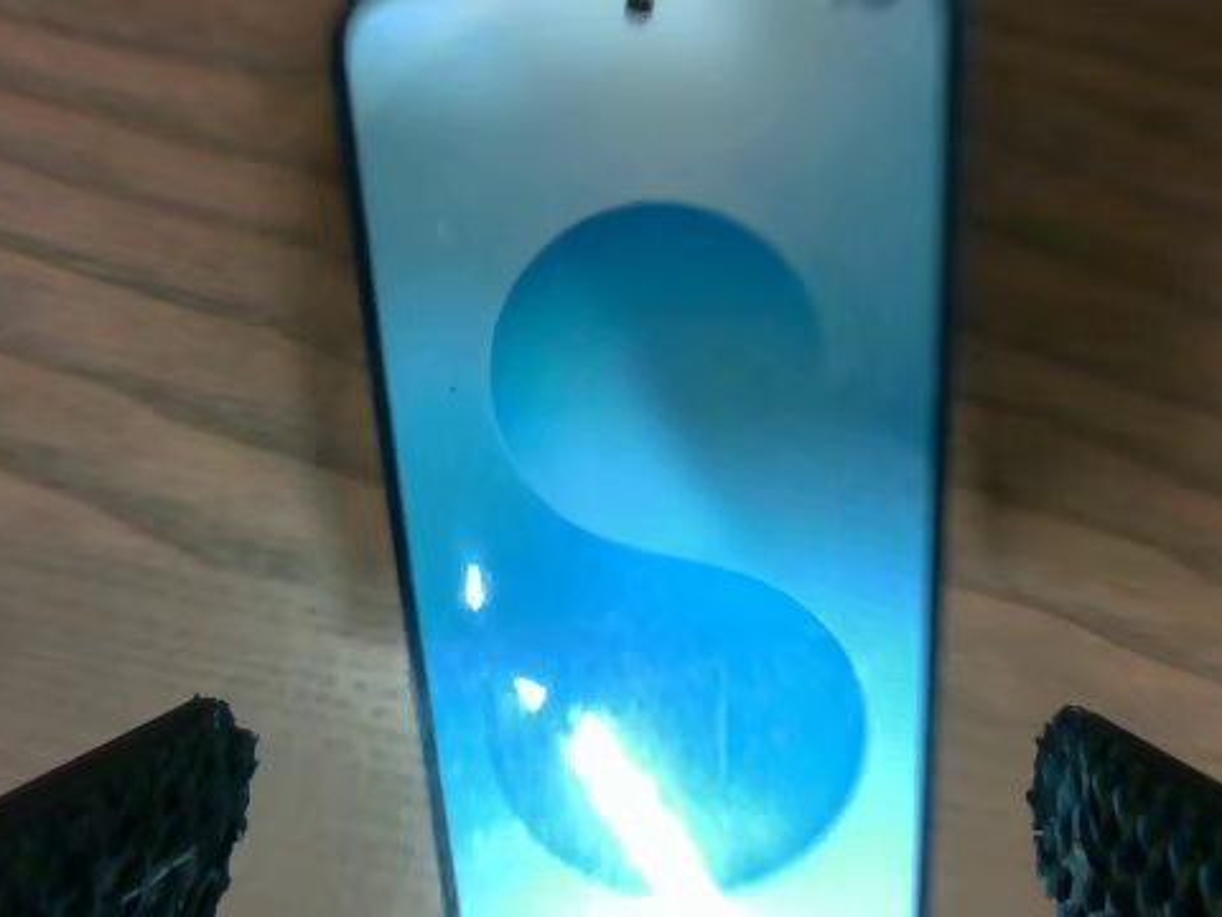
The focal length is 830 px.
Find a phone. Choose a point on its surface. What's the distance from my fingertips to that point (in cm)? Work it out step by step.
Where the fingertips would meet: pixel (640, 751), depth ≈ 9.5 cm
Phone: pixel (650, 169), depth ≈ 10.1 cm
Forward = object depth − fingertip depth = 10.1 − 9.5 = 0.6 cm
Right of the fingertips ≈ 0.1 cm
Down from the fingertips ≈ -6.9 cm
Straight-line distance = √(forward² + right² + down²) = √(0.6² + 0.1² + (-6.9)²) = 6.9 cm
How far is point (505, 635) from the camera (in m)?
0.119
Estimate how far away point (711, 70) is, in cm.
9.9
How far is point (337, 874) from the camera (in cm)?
13.6
